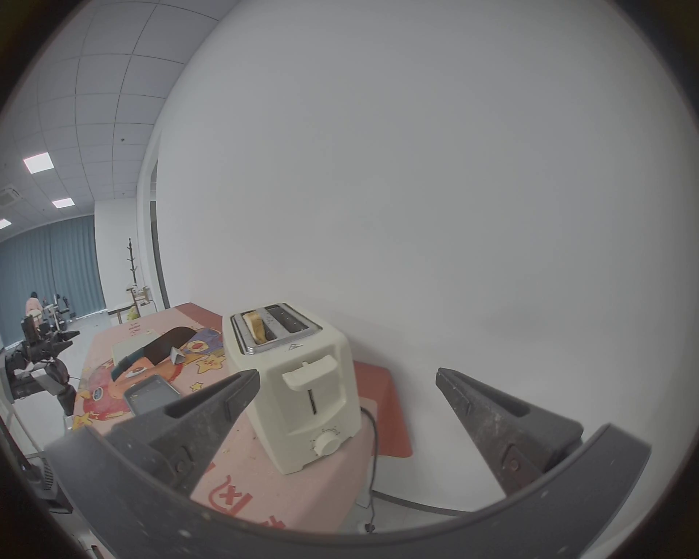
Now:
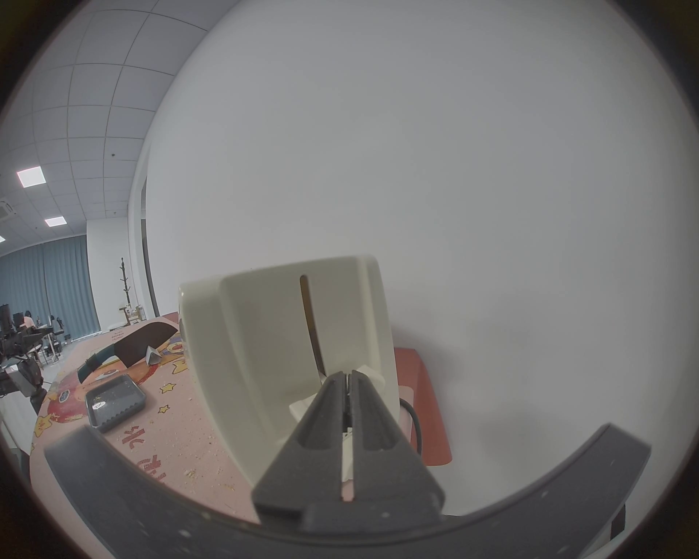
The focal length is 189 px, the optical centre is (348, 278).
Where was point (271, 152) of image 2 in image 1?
[278, 186]
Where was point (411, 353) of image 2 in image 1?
[383, 371]
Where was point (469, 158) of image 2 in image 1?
[447, 230]
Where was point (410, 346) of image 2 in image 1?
[383, 365]
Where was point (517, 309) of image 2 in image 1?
[468, 354]
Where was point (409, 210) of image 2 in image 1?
[391, 267]
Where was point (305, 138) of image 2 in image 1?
[309, 181]
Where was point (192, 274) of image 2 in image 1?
[203, 273]
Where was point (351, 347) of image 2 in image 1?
[328, 389]
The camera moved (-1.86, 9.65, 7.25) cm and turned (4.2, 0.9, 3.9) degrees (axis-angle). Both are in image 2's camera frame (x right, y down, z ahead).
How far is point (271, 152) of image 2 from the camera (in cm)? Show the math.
Same point in image 1: (278, 186)
Lens distortion: too large to triangulate
Depth ≈ 34.6 cm
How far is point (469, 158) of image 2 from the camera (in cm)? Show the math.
Same point in image 1: (447, 230)
Lens distortion: too large to triangulate
Depth ≈ 19.9 cm
